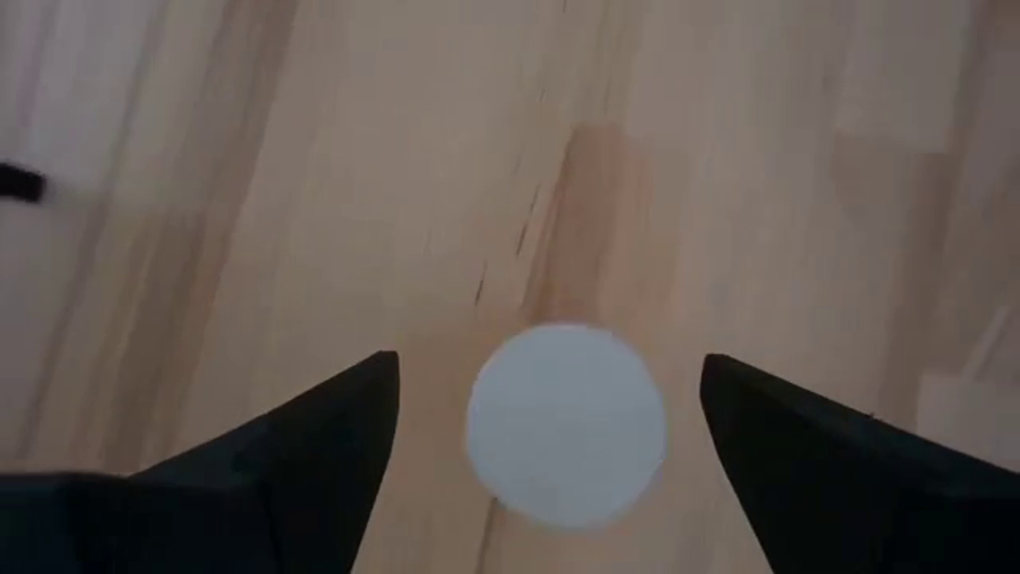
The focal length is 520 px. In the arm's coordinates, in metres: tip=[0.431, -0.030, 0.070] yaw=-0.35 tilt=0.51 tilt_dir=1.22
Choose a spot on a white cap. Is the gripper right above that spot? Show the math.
White cap: pixel (568, 423)
Where the gripper would land: (561, 381)
Gap right in the image ~ 0.001 m
Gap up in the image ~ -0.008 m
Image right, in the arm's axes = (cos(yaw), sin(yaw)) = (cos(-0.35), sin(-0.35)) = (0.939, -0.343)
Image up, in the arm's axes = (-sin(yaw), cos(yaw)) = (0.343, 0.939)
Move = gap right * image right + gap up * image up = 0.001 * (0.939, -0.343) + (-0.008) * (0.343, 0.939) = (-0.002, -0.008) m
New position = tip + move = (0.431, -0.030) + (-0.002, -0.008) = (0.429, -0.038) m
Length of the move = sqrt((-0.002)**2 + (-0.008)**2) = 0.008 m
Lined up (within 0.02 m)? 0.008 < 0.02, so yes
